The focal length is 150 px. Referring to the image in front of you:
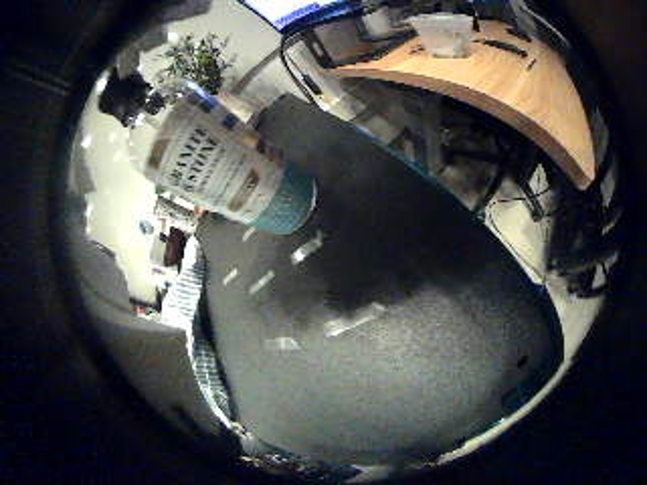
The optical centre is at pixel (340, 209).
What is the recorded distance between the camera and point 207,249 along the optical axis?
25.8cm

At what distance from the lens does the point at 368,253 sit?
0.10m

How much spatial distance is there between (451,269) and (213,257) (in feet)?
1.16

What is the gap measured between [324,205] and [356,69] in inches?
13.70

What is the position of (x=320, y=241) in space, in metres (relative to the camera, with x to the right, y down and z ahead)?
(-0.019, 0.029, 0.118)

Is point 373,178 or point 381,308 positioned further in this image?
point 373,178

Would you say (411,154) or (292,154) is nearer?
(292,154)

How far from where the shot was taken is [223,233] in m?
0.23

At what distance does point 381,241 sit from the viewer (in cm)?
9.5

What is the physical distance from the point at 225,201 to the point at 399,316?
12.3cm

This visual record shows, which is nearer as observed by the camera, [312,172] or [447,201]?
[447,201]

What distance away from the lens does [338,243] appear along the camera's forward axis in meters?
0.11

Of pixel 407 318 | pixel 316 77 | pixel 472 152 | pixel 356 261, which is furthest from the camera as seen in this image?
pixel 472 152

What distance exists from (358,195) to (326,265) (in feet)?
0.19

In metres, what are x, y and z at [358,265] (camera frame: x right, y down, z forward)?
(0.010, 0.040, 0.095)

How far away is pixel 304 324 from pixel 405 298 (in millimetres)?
78

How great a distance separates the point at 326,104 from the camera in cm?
62.0

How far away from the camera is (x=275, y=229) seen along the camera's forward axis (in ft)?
0.40

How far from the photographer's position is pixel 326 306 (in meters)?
0.09

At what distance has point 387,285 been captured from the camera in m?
0.08

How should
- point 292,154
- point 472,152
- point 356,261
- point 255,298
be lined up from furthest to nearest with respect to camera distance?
point 472,152
point 292,154
point 255,298
point 356,261

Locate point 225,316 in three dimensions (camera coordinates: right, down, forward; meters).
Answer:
(-0.167, 0.157, 0.145)
